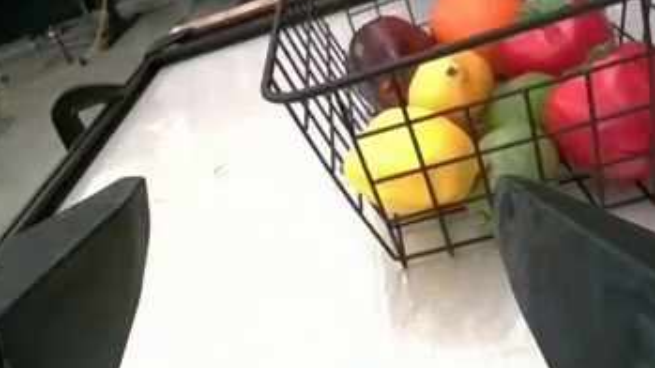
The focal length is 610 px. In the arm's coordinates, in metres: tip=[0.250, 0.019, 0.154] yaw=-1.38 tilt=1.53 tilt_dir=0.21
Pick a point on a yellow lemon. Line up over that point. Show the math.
Yellow lemon: at (443, 143)
Spot straight below the gripper: below the picture
Gap right in the picture: about 0.046 m
Gap up in the picture: about 0.169 m
Picture right, in the arm's axes = (cos(yaw), sin(yaw)) = (cos(-1.38), sin(-1.38)) = (0.190, -0.982)
Picture up, in the arm's axes = (-sin(yaw), cos(yaw)) = (0.982, 0.190)
Move = gap right * picture right + gap up * picture up = 0.046 * (0.190, -0.982) + 0.169 * (0.982, 0.190) = (0.175, -0.013) m
Goal = tip + move = (0.250, 0.019) + (0.175, -0.013) = (0.425, 0.006) m
Distance to move = sqrt(0.175^2 + (-0.013)^2) = 0.175 m
Lined up to begin with (within 0.02 m)? 0.175 >= 0.02, so no
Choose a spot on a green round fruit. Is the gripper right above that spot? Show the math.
Green round fruit: at (503, 115)
Spot straight below the gripper: below the picture
Gap right in the picture: about 0.084 m
Gap up in the picture: about 0.205 m
Picture right, in the arm's axes = (cos(yaw), sin(yaw)) = (cos(-1.38), sin(-1.38)) = (0.190, -0.982)
Picture up, in the arm's axes = (-sin(yaw), cos(yaw)) = (0.982, 0.190)
Move = gap right * picture right + gap up * picture up = 0.084 * (0.190, -0.982) + 0.205 * (0.982, 0.190) = (0.217, -0.044) m
Goal = tip + move = (0.250, 0.019) + (0.217, -0.044) = (0.467, -0.025) m
Distance to move = sqrt(0.217^2 + (-0.044)^2) = 0.221 m
Lined up (within 0.02 m)? 0.221 >= 0.02, so no
